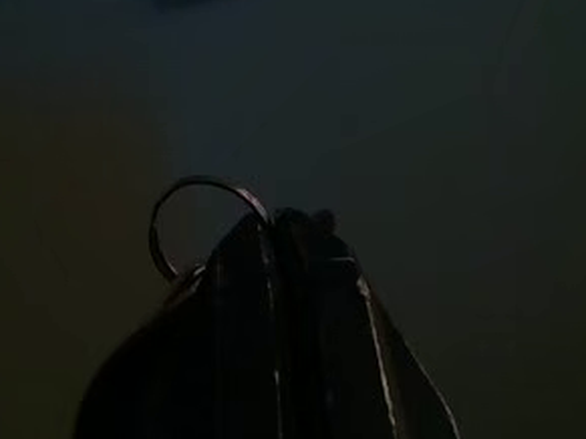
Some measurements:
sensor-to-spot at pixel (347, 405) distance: 72 mm
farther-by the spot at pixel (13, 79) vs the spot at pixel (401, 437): 206 mm
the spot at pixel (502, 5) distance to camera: 381 mm
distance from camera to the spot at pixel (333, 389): 73 mm
